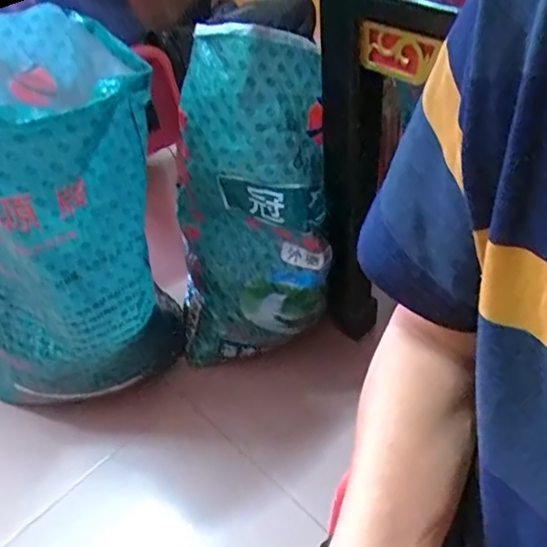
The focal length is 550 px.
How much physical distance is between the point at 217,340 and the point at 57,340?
0.940 ft

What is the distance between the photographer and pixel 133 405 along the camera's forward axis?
3.451 feet

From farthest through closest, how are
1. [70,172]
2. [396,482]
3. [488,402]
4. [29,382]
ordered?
1. [29,382]
2. [70,172]
3. [396,482]
4. [488,402]

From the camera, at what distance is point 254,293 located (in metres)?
0.901

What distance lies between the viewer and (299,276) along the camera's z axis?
85.2 cm

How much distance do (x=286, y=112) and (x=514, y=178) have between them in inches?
20.40

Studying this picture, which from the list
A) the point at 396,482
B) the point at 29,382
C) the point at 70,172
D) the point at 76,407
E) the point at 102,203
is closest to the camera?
the point at 396,482

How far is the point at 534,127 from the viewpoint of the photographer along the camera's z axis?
0.754ft

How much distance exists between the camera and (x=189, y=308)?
3.569ft

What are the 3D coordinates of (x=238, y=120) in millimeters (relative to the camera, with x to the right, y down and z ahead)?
(-46, -199, 720)

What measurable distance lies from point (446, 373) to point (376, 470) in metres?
0.082

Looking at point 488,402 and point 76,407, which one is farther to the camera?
point 76,407

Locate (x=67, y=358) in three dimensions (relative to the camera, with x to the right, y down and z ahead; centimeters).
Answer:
(-30.9, 12.7, 82.8)

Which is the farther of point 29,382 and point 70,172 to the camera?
point 29,382

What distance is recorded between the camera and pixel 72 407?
1.002 meters

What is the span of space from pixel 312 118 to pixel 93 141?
0.949 feet

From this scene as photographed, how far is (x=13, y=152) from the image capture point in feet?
1.943

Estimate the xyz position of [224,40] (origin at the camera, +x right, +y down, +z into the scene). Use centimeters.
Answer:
(-6.3, -30.0, 71.4)

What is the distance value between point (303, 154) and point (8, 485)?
2.595ft

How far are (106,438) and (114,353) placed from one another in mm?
255

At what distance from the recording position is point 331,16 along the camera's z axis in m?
0.677

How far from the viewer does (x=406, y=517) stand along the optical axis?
0.330 meters

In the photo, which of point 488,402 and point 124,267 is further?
point 124,267
